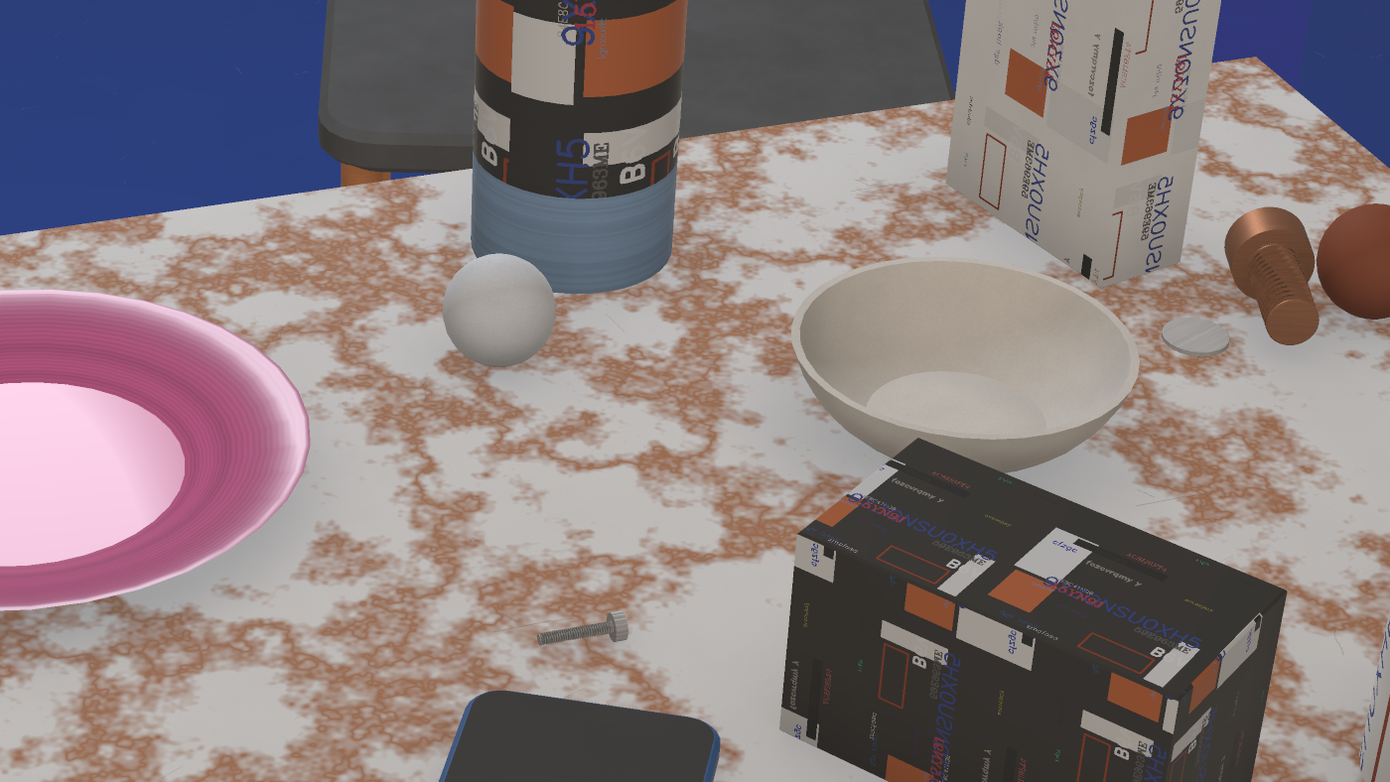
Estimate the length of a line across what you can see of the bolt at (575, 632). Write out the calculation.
True size: about 2.8 cm
Endpoints: (537, 639), (627, 624)
Apparent size = sqrt((627 - 537)^2 + (639 - 624)^2) = 91 px
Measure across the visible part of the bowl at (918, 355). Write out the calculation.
True size: about 11.7 cm
Endpoints: (791, 339), (1133, 384)
Apparent size = sqrt((1133 - 791)^2 + (384 - 339)^2) = 345 px
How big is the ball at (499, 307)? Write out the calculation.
True size: about 3.9 cm
Endpoints: (499, 254), (499, 366)
Apparent size = 366 - 254 = 112 px
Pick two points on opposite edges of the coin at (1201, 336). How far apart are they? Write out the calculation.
True size: about 2.5 cm
Endpoints: (1162, 336), (1228, 336)
Apparent size = 1228 - 1162 = 66 px
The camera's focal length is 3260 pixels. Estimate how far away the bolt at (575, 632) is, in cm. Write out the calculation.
Depth = focal length * true size / apparent size = 3260 * 2.8 / 91 = 100.3 cm
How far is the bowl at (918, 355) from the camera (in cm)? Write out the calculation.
Depth = focal length * true size / apparent size = 3260 * 11.7 / 345 = 110.6 cm
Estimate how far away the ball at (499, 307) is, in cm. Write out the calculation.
Depth = focal length * true size / apparent size = 3260 * 3.9 / 112 = 113.5 cm
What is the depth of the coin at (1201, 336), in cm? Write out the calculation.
Depth = focal length * true size / apparent size = 3260 * 2.5 / 66 = 123.5 cm
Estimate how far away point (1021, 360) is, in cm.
115.6
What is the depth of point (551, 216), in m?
1.180
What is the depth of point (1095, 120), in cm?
119.8
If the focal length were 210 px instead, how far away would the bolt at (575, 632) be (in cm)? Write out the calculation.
Depth = focal length * true size / apparent size = 210 * 2.8 / 91 = 6.5 cm
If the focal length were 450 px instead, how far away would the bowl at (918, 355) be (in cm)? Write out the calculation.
Depth = focal length * true size / apparent size = 450 * 11.7 / 345 = 15.3 cm
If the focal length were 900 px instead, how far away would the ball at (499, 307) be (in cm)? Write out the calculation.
Depth = focal length * true size / apparent size = 900 * 3.9 / 112 = 31.3 cm
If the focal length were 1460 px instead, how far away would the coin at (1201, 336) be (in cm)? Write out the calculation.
Depth = focal length * true size / apparent size = 1460 * 2.5 / 66 = 55.3 cm
